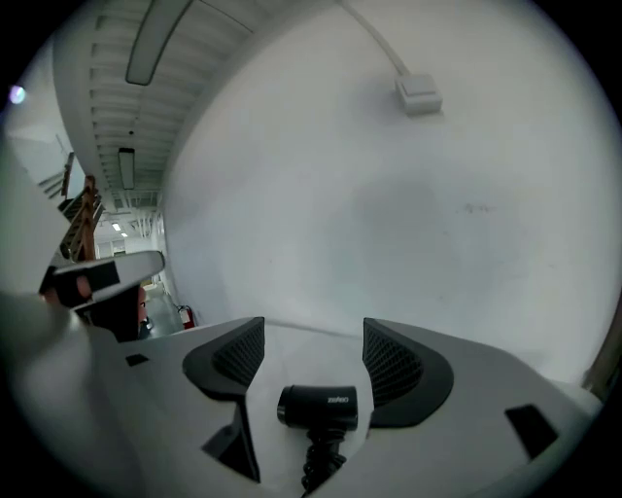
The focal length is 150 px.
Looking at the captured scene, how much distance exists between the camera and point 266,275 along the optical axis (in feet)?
1.762

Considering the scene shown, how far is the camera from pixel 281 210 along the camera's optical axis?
17.76 inches

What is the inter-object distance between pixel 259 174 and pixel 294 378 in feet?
3.013

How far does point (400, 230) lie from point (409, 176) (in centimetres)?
11.9

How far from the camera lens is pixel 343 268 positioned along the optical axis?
0.376m

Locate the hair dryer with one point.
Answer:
(319,408)

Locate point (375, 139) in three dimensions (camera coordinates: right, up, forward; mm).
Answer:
(150, 251, 279)

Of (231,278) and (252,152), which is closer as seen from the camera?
(252,152)

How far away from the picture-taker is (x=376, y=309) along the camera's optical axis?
13.54 inches

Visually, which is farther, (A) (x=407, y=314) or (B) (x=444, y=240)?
(A) (x=407, y=314)

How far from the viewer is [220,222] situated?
0.672 metres

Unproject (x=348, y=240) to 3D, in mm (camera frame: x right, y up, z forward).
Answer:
(93, 17, 358)

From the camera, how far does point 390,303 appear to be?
0.325m

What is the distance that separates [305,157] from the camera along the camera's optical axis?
0.377 metres

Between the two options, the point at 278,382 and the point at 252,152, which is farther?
the point at 278,382

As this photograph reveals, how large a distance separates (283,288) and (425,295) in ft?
1.400

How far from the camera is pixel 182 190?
1.025m

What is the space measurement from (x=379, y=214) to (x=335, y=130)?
9.71 inches
